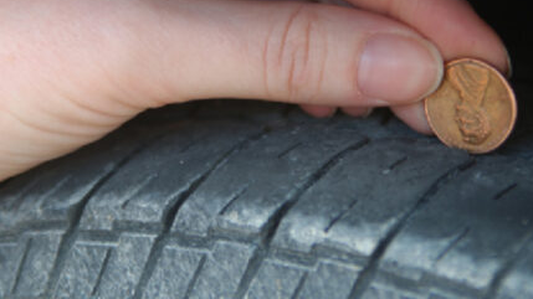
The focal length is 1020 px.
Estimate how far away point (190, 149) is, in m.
0.21
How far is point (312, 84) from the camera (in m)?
0.20
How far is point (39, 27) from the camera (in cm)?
20.3
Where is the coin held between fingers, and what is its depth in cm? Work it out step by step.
Pixel: (472, 107)
Opposite edges: (462, 58), (481, 153)
Apparent span = sqrt((481 - 462)**2 + (153 - 58)**2) = 97 px
True span ~ 1.9 cm
Depth = focal length * true span / apparent span = 1020 * 1.9 / 97 = 20.0 cm
